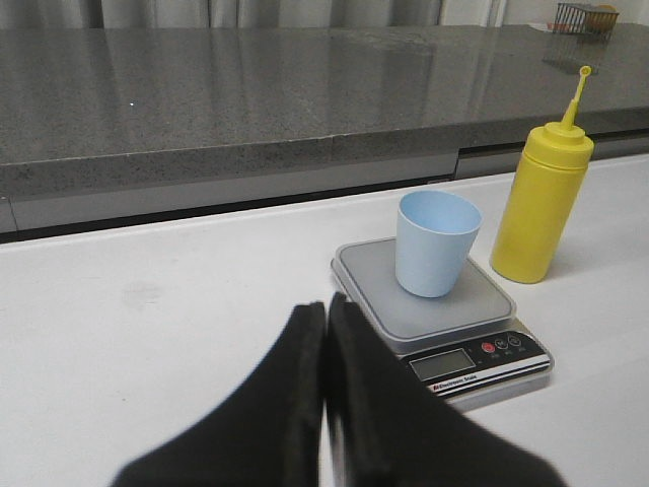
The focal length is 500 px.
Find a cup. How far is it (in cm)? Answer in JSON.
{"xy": [436, 245], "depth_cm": 42.9}
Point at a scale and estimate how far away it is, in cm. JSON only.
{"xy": [447, 316], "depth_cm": 45.8}
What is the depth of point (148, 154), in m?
0.564
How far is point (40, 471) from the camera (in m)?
0.349
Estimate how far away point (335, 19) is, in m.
1.231
